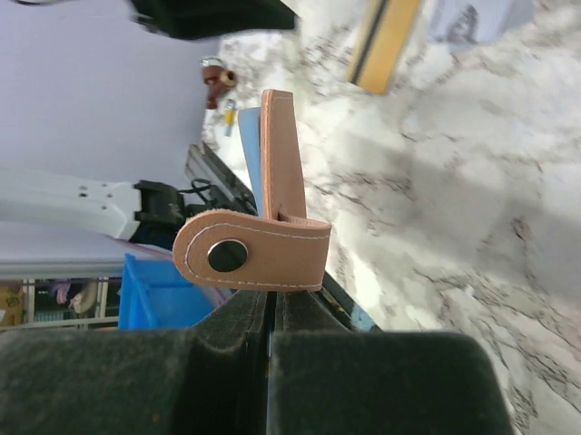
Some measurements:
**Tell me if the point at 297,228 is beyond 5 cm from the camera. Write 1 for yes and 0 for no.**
1

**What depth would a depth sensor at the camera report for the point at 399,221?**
28.0 cm

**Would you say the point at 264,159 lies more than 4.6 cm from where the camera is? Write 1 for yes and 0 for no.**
1

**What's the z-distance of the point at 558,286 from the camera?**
18.7 cm

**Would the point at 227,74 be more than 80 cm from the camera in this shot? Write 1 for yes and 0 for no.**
0

